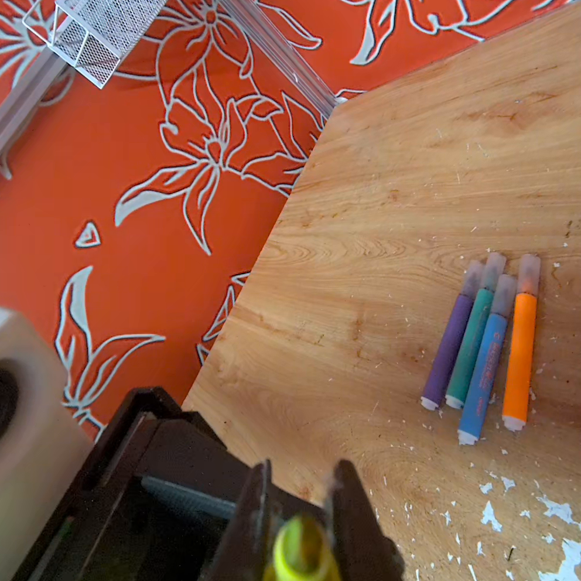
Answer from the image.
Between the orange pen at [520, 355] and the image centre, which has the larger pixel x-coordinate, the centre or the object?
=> the object
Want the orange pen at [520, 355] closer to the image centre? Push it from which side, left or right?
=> right
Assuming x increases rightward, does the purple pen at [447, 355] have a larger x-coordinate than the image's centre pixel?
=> yes
